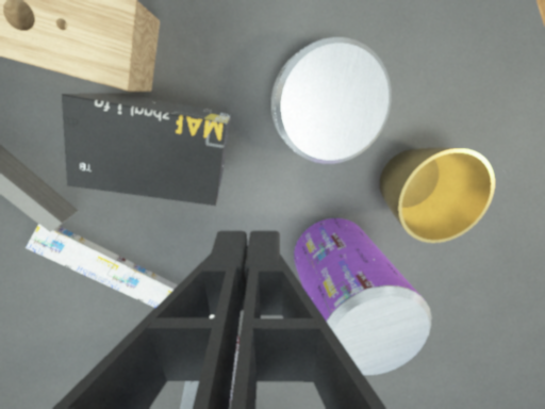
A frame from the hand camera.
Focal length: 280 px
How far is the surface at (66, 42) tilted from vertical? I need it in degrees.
~90°

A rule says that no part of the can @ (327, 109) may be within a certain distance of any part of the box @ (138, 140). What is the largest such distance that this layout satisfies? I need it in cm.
~3 cm

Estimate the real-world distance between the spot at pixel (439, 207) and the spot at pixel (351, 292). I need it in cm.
~14 cm

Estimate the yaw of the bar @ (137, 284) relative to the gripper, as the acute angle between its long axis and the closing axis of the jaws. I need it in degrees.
~38°

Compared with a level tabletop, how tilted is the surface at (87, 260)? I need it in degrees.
~0°

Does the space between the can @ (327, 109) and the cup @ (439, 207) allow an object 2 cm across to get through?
yes

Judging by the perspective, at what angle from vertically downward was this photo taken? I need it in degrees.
~22°

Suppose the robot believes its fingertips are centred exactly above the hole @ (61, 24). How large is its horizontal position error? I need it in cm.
~13 cm

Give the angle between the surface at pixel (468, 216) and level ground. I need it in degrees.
~83°

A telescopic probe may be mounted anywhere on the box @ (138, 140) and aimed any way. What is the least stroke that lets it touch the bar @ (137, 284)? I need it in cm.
~9 cm

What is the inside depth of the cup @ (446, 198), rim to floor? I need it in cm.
~5 cm

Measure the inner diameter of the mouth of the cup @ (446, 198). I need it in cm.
~7 cm

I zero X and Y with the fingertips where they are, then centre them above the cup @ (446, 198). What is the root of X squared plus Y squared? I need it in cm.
~15 cm

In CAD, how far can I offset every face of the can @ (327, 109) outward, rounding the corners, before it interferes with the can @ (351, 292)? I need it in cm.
~6 cm

